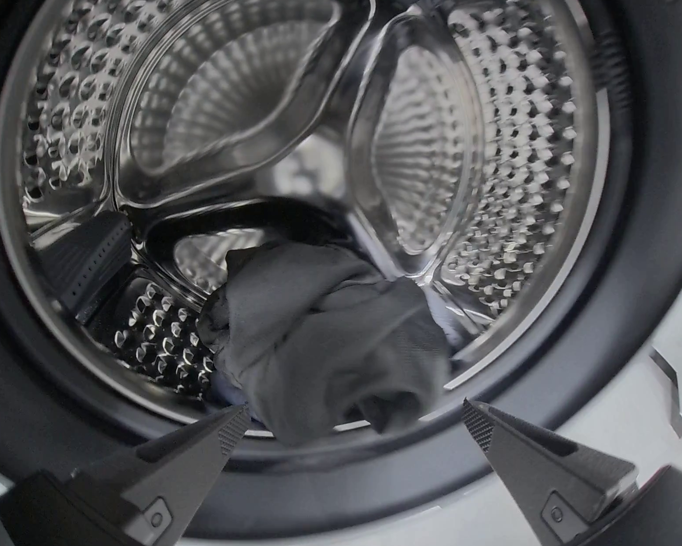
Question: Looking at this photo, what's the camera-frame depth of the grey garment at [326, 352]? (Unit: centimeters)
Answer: 12.8 centimeters.

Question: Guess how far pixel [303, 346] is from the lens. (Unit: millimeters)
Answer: 133 millimeters.

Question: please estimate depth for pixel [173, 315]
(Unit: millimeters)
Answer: 259 millimeters.

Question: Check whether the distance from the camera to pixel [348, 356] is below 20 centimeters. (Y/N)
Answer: Y.

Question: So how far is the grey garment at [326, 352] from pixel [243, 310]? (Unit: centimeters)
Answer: 6.5 centimeters.

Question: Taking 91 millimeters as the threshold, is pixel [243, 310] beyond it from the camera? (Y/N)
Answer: Y.

